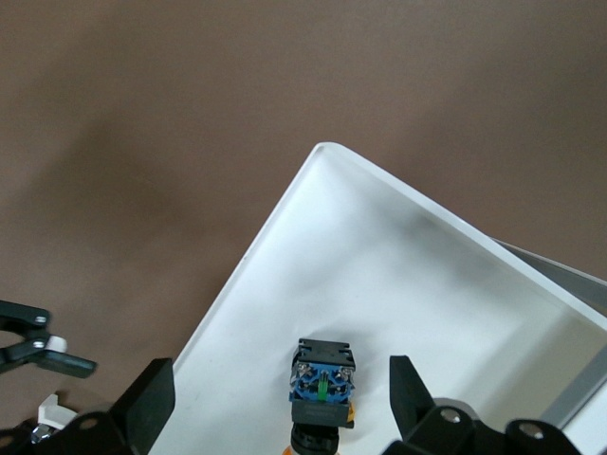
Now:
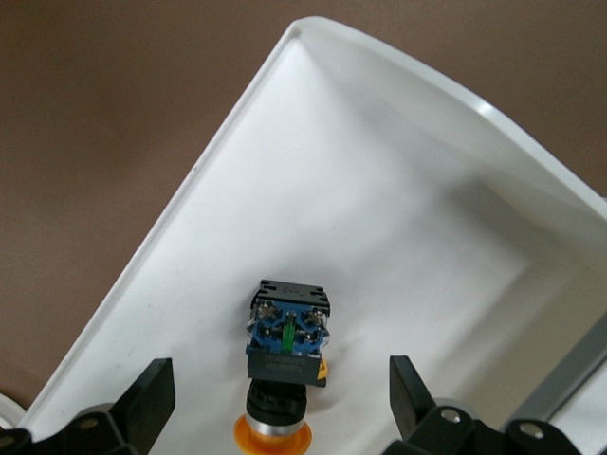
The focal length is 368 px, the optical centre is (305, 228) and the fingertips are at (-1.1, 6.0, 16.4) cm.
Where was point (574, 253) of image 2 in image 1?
[563, 309]
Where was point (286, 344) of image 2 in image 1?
[321, 396]
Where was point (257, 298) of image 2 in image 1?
[298, 360]
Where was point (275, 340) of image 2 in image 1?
[312, 392]
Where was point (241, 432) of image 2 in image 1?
out of view
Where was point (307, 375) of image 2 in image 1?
[339, 419]
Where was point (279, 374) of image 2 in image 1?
[316, 419]
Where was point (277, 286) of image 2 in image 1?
[312, 346]
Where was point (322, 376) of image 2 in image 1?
[351, 419]
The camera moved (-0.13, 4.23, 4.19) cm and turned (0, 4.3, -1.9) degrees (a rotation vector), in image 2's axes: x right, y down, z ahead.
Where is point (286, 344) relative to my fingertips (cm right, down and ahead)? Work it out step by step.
In image 1: (321, 396)
Lens distortion: small
Without the rotation = (321, 396) rotated by (0, -4.3, 1.9) degrees = (288, 396)
Disparity in y = 396 - 344 = 52 px
Pixels from centre = 396 - 228 = 168 px
Depth = (focal length * move down - pixels from centre * move ahead) / disparity = (368 * 4.23 - 168 * 4.19) / 52 = (1556.64 - 703.92) / 52 = 852.72 / 52 = 16.4 cm
Right of the camera = (x - centre x) * depth / focal length = (286 - 305) * 16.4 / 368 = -0.8 cm
Down from the camera = (y - centre y) * depth / focal length = (344 - 228) * 16.4 / 368 = 5.2 cm
Offset = (right, down, depth) - fingertips = (-0.8, 5.2, 16.4) - (-1.1, 6.0, 16.4) = (0.3, -0.8, 0.0) cm
If I closed now, would that point be between the fingertips? yes
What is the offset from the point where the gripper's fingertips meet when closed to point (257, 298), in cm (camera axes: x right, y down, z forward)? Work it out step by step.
In image 1: (298, 360)
Lens distortion: small
Without the rotation = (298, 360) rotated by (0, -4.3, 1.9) degrees = (266, 360)
Disparity in y = 360 - 298 = 62 px
Pixels from centre = 360 - 228 = 132 px
Depth = (focal length * move down - pixels from centre * move ahead) / disparity = (368 * 4.23 - 132 * 4.19) / 62 = (1556.64 - 553.08) / 62 = 1003.56 / 62 = 16.2 cm
Right of the camera = (x - centre x) * depth / focal length = (257 - 305) * 16.2 / 368 = -2.1 cm
Down from the camera = (y - centre y) * depth / focal length = (298 - 228) * 16.2 / 368 = 3.1 cm
Offset = (right, down, depth) - fingertips = (-2.1, 3.1, 16.2) - (-1.1, 6.0, 16.4) = (-1.0, -2.9, -0.2) cm
If I closed now, would that point be between the fingertips? no
